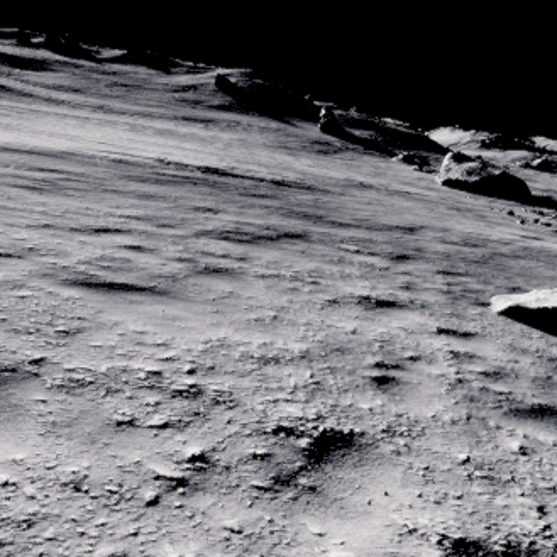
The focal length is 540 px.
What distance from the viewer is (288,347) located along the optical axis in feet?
15.5

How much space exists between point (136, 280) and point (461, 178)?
126ft

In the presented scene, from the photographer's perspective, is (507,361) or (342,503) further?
(507,361)

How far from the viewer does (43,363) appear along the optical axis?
11.3 ft

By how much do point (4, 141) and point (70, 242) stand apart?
11632 mm

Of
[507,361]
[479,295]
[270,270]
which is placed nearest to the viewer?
[507,361]

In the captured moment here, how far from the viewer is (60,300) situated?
469 cm

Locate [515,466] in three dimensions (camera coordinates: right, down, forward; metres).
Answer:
(1.51, 1.22, 3.49)

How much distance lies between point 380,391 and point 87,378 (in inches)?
86.6

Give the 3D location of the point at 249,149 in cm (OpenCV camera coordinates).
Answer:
(-190, -773, 3459)

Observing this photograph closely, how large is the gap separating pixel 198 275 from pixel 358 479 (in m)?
4.08

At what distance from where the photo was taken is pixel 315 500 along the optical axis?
2636 millimetres

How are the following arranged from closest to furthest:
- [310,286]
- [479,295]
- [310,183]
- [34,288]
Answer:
[34,288] → [310,286] → [479,295] → [310,183]

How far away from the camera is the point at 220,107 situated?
76.2 metres

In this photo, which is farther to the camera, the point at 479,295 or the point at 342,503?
the point at 479,295

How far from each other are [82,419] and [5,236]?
4.41m

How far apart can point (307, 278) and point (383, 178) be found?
2898 cm

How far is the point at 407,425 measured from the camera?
372cm

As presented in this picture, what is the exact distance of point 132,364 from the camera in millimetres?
3723

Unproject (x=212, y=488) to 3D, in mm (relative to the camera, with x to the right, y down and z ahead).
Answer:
(-325, 1032, 2534)

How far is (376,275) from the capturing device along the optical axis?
8.87m

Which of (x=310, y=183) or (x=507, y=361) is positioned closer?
(x=507, y=361)

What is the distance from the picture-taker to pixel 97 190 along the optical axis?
11.4m
